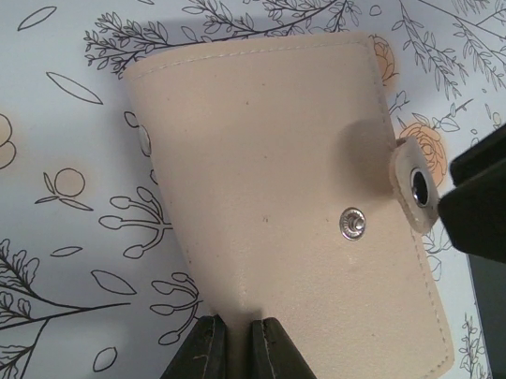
Q: What advance is still needed to bring the fingertips level with the card holder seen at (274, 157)?
A: 21 millimeters
Q: Estimate the sideways and vertical offset of the card holder from the gripper's line of sight.
A: right by 8 millimeters / up by 38 millimeters
